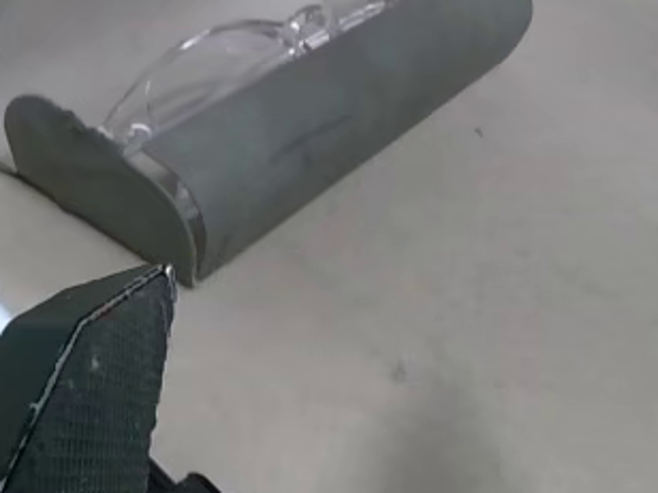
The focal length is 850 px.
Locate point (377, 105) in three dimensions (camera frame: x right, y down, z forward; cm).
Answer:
(1.1, -3.3, 19.8)

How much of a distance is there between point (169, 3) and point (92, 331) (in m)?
0.185

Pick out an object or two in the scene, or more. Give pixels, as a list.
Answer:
- clear glasses [251,56]

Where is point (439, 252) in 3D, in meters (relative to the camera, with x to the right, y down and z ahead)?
(0.024, 0.001, 0.188)

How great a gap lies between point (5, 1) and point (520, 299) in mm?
138

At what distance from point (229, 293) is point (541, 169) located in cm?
9.5

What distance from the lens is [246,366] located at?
15.6 centimetres

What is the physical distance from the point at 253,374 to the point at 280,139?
0.050 m

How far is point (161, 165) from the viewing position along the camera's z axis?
161mm

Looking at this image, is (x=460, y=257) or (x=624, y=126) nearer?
(x=460, y=257)

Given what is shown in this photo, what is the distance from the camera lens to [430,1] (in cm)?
22.6

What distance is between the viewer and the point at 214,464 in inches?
5.48

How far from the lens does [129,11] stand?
0.763ft

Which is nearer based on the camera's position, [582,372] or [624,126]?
[582,372]

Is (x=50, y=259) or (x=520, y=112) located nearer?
(x=50, y=259)

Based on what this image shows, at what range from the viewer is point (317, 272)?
0.585 feet

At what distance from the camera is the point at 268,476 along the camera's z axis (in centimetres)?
13.8

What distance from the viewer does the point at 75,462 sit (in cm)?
7.3
